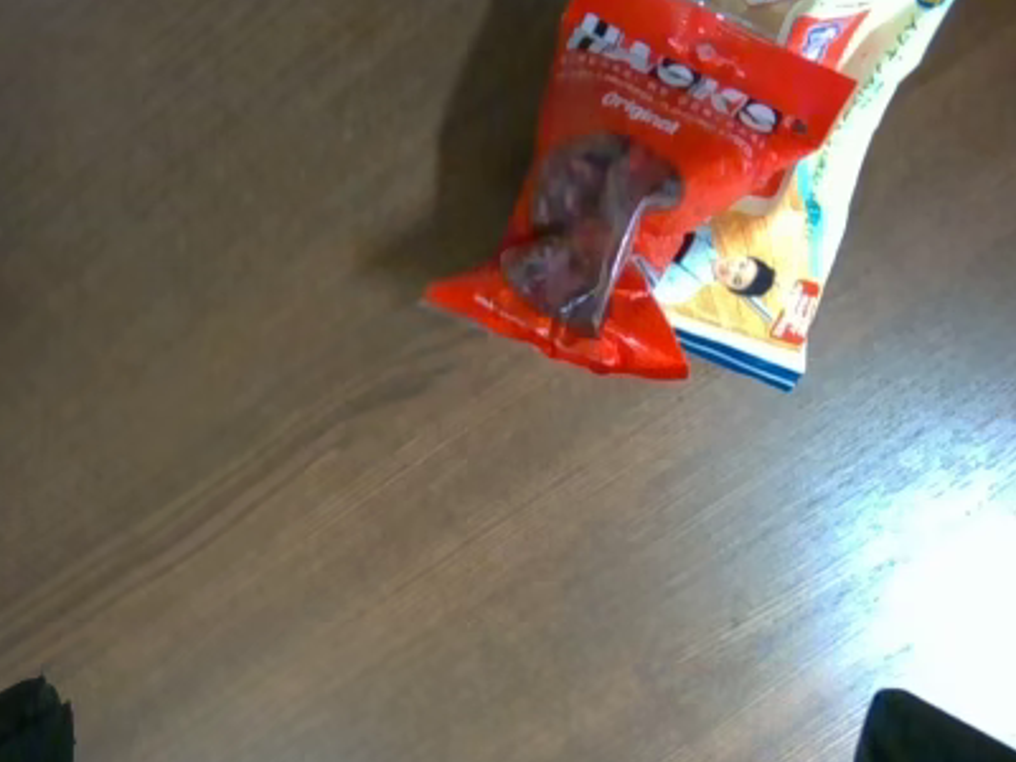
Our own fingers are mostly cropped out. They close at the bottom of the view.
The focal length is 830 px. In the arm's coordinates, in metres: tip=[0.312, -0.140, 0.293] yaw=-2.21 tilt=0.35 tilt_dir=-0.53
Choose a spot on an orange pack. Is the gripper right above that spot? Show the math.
Orange pack: at (684, 107)
Where the gripper would land: (490, 447)
Gap right in the picture: about 0.073 m
Gap up in the picture: about 0.135 m
Picture right, in the arm's axes = (cos(yaw), sin(yaw)) = (cos(-2.21), sin(-2.21)) = (-0.597, -0.803)
Picture up, in the arm's axes = (-sin(yaw), cos(yaw)) = (0.803, -0.597)
Move = gap right * picture right + gap up * picture up = 0.073 * (-0.597, -0.803) + 0.135 * (0.803, -0.597) = (0.065, -0.139) m
Goal = tip + move = (0.312, -0.140) + (0.065, -0.139) = (0.377, -0.279) m
Distance to move = sqrt(0.065^2 + (-0.139)^2) = 0.153 m
Lined up (within 0.02 m)? 0.153 >= 0.02, so no
